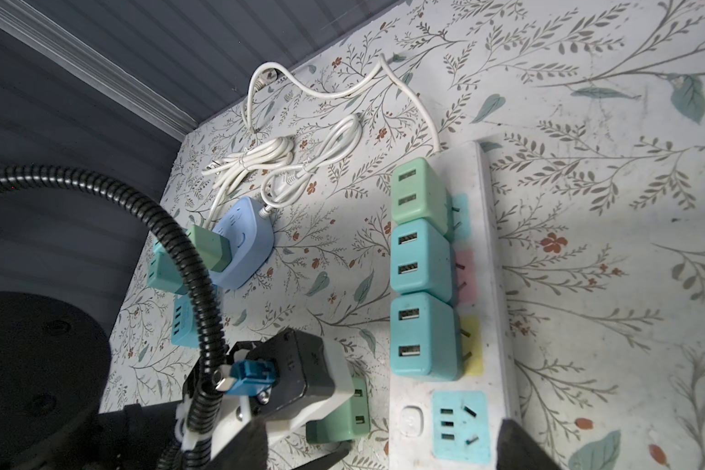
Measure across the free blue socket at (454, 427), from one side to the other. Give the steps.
Real span ≈ 3.2 cm
Edges: (433, 428), (488, 427)
Apparent span = √((488 - 433)² + (428 - 427)²) = 55 px
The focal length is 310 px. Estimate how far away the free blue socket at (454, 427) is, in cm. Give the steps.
Distance = focal length · real span / apparent span = 310 · 3.2 / 55 = 18.0 cm
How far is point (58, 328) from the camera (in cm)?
11.3
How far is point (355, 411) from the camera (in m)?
0.23
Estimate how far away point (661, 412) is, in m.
0.15
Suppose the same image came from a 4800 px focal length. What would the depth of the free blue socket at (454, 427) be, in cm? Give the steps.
Distance = focal length · real span / apparent span = 4800 · 3.2 / 55 = 279.3 cm
